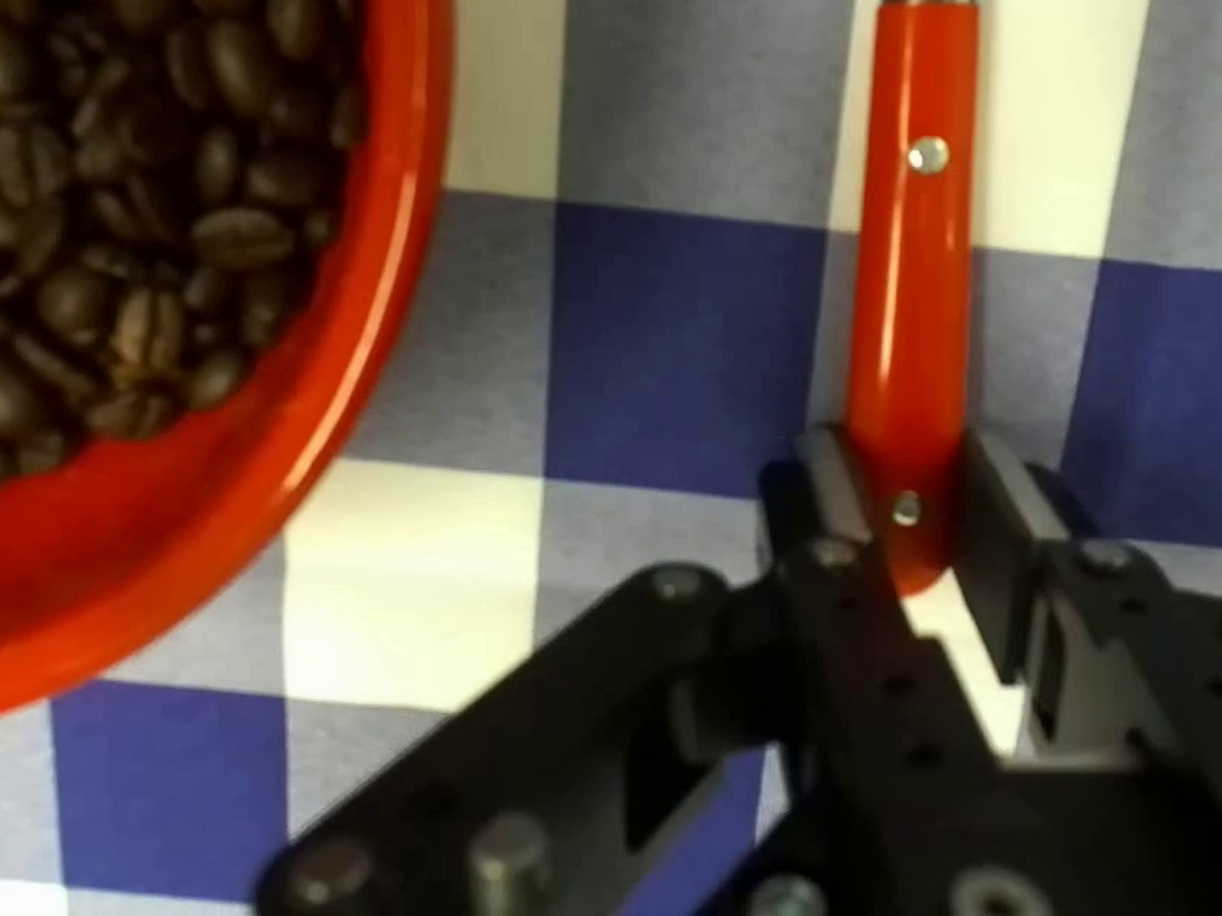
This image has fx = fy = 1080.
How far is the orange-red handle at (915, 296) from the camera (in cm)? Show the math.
Real size ≈ 1.6 cm
Edges: (856, 292), (969, 301)
Apparent size = √((969 − 856)² + (301 − 292)²) = 113 px
Distance = focal length × real size / apparent size = 1080 × 1.6 / 113 = 15.3 cm
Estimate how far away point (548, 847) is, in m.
0.087
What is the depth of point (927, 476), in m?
0.159
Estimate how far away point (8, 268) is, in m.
0.142
